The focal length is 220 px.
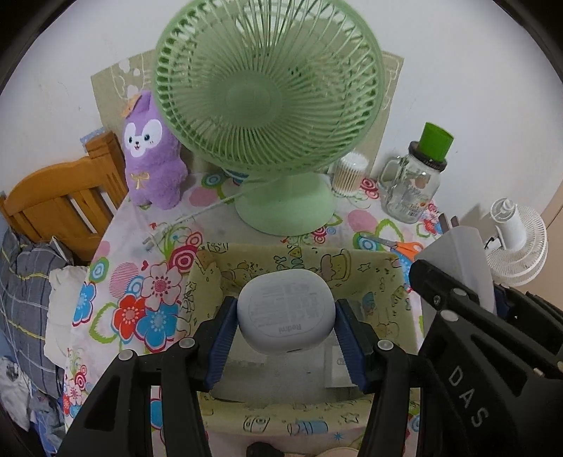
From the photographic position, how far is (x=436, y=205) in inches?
16.20

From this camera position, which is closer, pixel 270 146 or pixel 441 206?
pixel 270 146

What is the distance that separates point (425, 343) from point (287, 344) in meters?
0.06

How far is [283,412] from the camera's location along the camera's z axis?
132mm

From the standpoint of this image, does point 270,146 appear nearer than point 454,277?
No

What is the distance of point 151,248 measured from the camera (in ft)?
1.00

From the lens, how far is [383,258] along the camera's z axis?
0.20 metres

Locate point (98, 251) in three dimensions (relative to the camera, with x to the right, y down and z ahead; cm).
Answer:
(-34.5, 1.0, 29.1)

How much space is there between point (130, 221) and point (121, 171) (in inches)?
5.46

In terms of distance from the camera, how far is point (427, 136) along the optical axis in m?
0.24

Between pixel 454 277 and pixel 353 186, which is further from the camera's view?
pixel 353 186

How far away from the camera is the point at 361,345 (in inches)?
2.90

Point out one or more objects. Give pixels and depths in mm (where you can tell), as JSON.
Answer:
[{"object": "wooden chair", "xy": [60, 200]}, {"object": "purple plush", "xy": [151, 162], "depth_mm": 289}, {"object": "grey oval earbud case", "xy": [285, 313], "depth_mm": 102}, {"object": "yellow cartoon-print fabric box", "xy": [380, 267], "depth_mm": 209}, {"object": "green desk fan", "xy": [271, 91], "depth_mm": 129}]

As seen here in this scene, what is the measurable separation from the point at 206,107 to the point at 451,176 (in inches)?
23.78

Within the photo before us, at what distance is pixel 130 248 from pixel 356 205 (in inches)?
16.28

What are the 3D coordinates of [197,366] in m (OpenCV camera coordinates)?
(-0.032, 0.044, 0.066)

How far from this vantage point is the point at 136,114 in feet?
0.84

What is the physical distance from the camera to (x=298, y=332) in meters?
0.10
